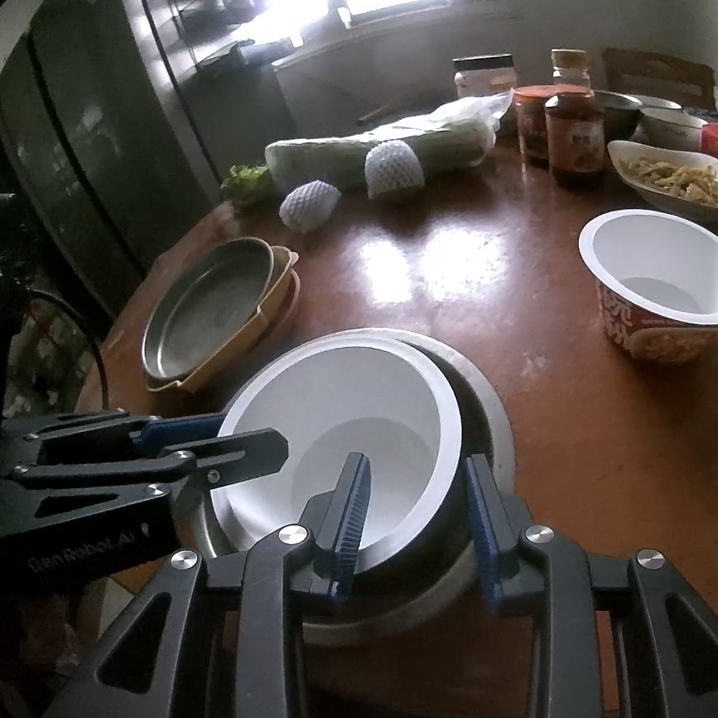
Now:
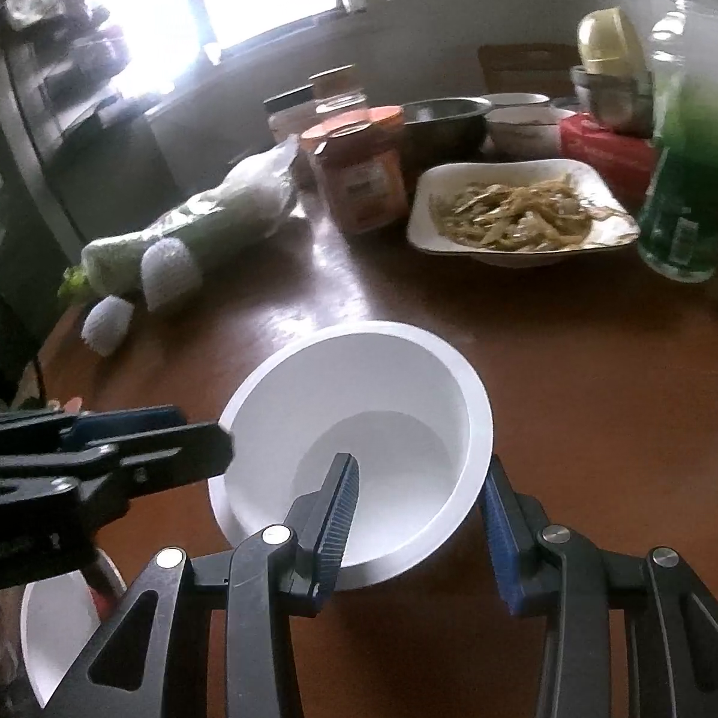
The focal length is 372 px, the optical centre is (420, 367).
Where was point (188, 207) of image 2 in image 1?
[404, 124]
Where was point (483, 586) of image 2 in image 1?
[713, 385]
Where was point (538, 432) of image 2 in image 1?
out of view
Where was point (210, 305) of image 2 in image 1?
[430, 204]
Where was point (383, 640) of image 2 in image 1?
[661, 417]
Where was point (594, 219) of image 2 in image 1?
out of view
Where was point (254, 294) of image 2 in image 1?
[478, 201]
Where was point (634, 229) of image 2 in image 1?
out of view
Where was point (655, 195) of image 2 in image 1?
out of view
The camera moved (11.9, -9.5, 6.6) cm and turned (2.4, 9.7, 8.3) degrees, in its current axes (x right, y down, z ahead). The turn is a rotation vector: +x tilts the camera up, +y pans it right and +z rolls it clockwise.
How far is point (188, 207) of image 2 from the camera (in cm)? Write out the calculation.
In image 1: (404, 124)
Lens distortion: too large to triangulate
Depth: about 30.5 cm
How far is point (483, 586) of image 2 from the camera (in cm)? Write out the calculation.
In image 1: (713, 385)
Lens distortion: too large to triangulate
Depth: about 13.1 cm
